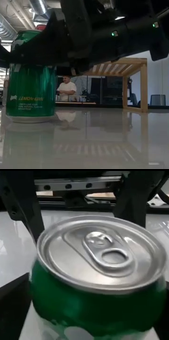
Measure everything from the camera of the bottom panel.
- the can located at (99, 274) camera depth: 75 millimetres
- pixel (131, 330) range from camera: 73 millimetres
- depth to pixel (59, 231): 94 millimetres
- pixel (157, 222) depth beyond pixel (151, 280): 318 millimetres
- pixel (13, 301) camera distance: 72 millimetres
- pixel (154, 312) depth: 76 millimetres
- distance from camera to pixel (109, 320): 70 millimetres
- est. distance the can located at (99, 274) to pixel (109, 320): 21 millimetres
